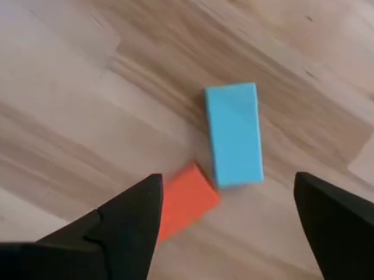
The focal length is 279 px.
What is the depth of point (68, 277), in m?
0.047
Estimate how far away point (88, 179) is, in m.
0.186
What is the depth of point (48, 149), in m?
0.181
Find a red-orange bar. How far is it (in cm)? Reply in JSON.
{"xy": [184, 199], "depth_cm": 17.6}
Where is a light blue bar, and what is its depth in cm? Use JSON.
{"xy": [232, 135], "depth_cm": 17.0}
